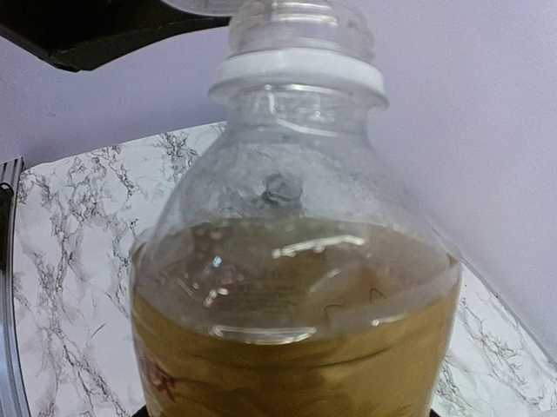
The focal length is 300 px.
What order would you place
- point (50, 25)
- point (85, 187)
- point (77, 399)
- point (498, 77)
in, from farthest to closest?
point (85, 187)
point (498, 77)
point (77, 399)
point (50, 25)

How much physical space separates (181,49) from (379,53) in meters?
0.430

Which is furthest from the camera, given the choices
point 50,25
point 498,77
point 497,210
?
point 497,210

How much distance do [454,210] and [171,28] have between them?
0.586 metres

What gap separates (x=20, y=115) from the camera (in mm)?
468

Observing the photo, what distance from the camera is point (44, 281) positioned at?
33.4cm

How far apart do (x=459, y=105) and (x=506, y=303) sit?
1.253 feet

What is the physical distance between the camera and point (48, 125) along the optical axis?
20.47 inches

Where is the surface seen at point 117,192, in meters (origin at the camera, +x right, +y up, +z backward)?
(-0.275, 0.024, -0.489)

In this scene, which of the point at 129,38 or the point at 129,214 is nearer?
the point at 129,38

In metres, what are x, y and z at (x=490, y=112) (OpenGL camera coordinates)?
(0.371, 0.158, -0.397)

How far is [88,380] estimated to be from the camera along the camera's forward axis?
258 millimetres

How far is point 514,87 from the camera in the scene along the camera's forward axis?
1.128ft

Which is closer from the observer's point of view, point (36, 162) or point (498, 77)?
point (498, 77)

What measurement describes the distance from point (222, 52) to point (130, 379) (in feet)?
2.197

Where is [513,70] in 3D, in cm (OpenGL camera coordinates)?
(38.8, 21.6, -33.5)

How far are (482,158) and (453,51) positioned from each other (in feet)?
0.647

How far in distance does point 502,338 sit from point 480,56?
18.77 inches

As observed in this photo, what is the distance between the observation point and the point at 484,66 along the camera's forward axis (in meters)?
0.378

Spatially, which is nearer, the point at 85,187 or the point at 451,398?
the point at 451,398

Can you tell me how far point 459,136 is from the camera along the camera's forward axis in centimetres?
46.3

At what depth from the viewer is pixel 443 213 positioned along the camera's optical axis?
1.751 ft

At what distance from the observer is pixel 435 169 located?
0.525 metres
